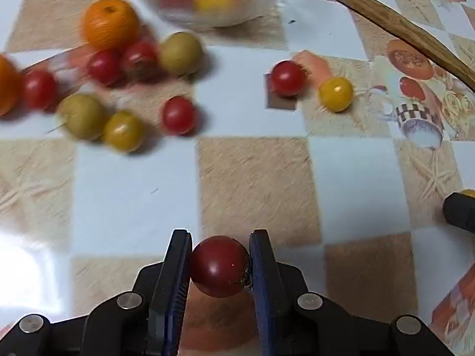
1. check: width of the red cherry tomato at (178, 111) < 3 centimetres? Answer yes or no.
yes
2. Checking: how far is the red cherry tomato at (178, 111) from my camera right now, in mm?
approx. 164 millimetres
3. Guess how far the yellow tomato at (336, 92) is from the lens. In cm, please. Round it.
approx. 18 centimetres
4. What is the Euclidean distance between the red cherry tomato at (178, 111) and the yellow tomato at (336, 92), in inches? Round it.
approx. 4 inches
